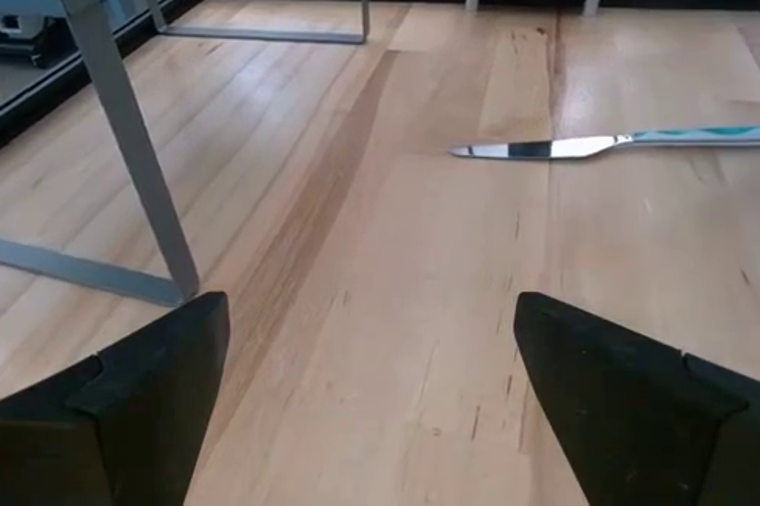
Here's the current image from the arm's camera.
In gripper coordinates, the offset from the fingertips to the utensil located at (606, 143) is 6.3 inches right, 0.0 inches up and 8.5 inches forward.
